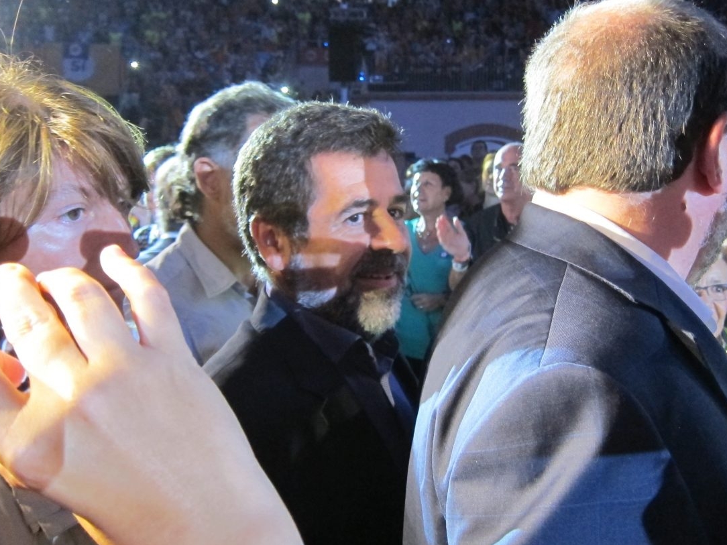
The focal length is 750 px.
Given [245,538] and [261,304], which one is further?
[261,304]

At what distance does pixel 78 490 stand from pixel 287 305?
1175mm

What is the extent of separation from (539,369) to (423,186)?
3.60 meters

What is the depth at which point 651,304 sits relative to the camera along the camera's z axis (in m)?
1.05

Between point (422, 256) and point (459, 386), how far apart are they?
3065 millimetres

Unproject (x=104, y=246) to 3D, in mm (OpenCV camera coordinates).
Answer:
(-361, -37, 1061)

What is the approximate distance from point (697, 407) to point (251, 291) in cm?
179

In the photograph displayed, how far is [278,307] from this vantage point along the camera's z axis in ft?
5.60

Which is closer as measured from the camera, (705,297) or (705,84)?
(705,84)

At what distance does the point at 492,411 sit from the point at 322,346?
0.70 m

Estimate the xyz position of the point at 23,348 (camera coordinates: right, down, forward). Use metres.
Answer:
(-0.24, 0.05, 0.54)

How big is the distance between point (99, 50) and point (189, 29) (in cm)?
535

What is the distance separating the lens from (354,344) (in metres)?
1.66

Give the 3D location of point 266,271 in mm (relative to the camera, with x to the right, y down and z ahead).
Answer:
(-231, -2, 1802)

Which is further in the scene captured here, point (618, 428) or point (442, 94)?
point (442, 94)

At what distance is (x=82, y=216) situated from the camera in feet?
3.39

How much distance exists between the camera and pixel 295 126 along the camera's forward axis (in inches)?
68.4

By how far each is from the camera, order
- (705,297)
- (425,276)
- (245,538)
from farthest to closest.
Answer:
(425,276) > (705,297) > (245,538)

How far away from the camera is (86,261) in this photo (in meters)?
1.02

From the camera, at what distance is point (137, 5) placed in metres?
22.2

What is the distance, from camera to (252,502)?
0.57 m

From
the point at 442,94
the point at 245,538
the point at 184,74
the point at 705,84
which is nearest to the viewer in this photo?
the point at 245,538

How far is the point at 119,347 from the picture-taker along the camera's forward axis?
1.76 ft
